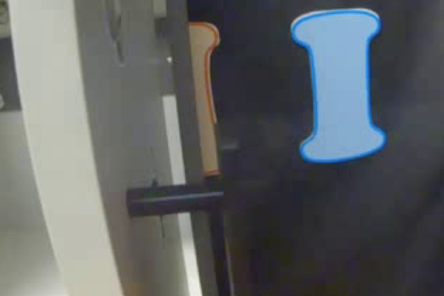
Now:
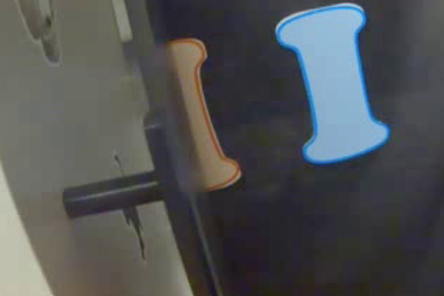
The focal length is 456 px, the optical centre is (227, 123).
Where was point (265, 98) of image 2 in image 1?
[270, 91]
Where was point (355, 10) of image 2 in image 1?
[371, 17]
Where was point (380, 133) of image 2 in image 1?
[377, 139]
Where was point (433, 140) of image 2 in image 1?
[425, 153]
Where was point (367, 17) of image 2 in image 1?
[382, 25]
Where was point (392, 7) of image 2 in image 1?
[407, 19]
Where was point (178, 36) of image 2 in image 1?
[195, 19]
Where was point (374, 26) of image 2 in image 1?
[387, 35]
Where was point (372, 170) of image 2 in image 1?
[362, 174]
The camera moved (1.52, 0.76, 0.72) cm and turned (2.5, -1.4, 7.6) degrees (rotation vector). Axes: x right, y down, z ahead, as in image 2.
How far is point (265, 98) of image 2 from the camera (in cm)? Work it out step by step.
Match in image 1: (270, 91)
Lens distortion: too large to triangulate
Depth by eye: about 57.9 cm
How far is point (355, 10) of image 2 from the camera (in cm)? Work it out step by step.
Match in image 1: (371, 17)
Lens distortion: too large to triangulate
Depth by eye: about 53.3 cm
